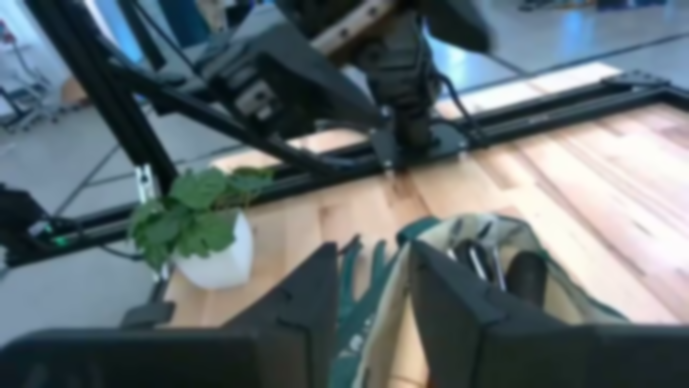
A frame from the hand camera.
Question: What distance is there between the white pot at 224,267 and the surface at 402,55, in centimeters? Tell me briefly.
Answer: Around 31.5 cm, point to point.

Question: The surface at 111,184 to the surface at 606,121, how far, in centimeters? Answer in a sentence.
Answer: It's about 278.3 cm.

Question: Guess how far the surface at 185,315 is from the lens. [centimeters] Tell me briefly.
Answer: Close to 38.2 cm.

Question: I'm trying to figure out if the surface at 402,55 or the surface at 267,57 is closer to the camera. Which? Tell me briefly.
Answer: The surface at 267,57, I think.

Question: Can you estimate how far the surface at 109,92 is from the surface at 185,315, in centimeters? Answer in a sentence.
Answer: It's about 26.7 cm.

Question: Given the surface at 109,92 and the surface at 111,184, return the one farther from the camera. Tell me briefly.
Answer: Farther: the surface at 111,184

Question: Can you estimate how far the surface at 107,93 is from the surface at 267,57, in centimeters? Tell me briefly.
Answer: approx 31.4 cm

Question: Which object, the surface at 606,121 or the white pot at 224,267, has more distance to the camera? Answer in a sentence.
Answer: I'd go with the surface at 606,121.

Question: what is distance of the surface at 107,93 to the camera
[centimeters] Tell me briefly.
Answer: 39.5 cm.

